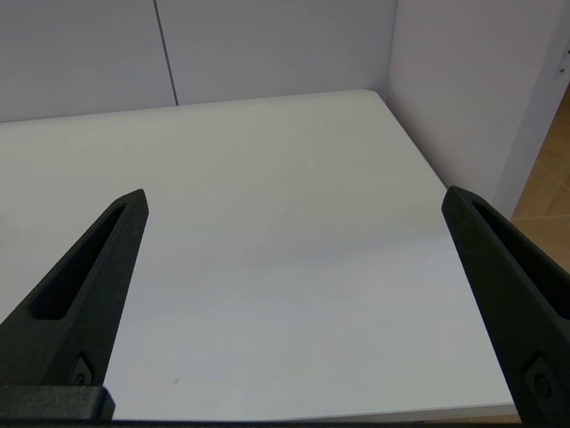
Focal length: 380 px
Operator: From this vantage point, how far off is pixel 490,230?
Options: 10.6 cm | 21.9 cm | 15.2 cm | 31.4 cm
Robot: 10.6 cm
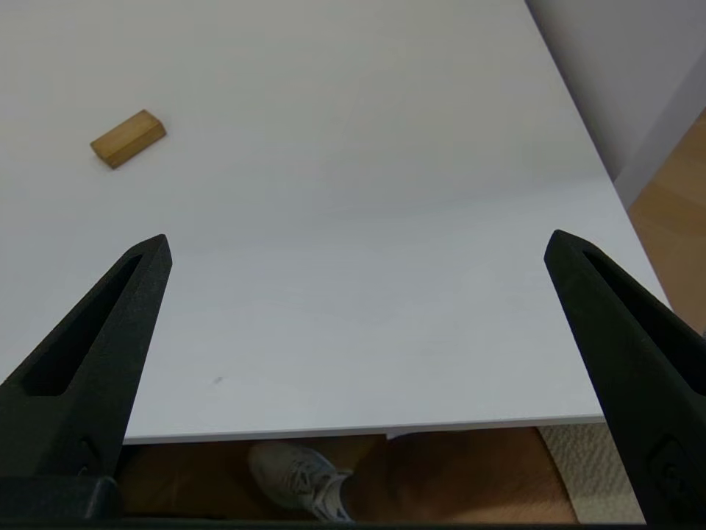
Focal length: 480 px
Operator: From this vantage point, how far off is pixel 66,90?
Options: 44.1 cm | 28.9 cm | 19.0 cm
Robot: 44.1 cm
